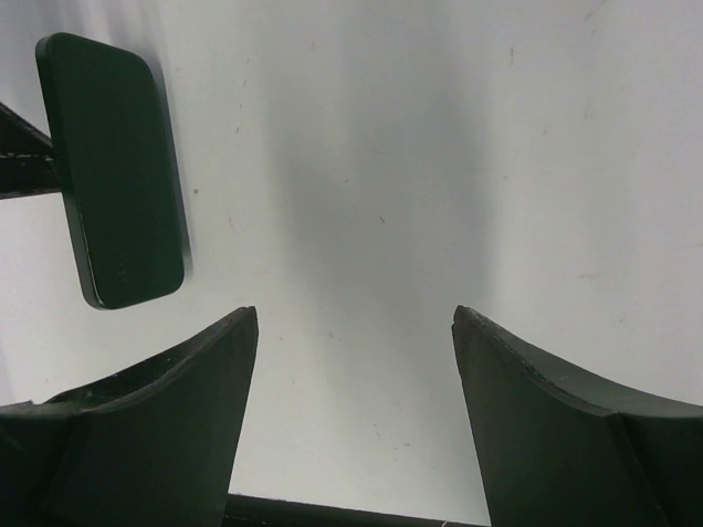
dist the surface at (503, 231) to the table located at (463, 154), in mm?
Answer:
about 50 mm
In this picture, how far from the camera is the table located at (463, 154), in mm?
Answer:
about 249 mm
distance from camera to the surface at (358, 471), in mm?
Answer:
about 310 mm
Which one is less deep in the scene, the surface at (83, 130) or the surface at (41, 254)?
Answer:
the surface at (83, 130)
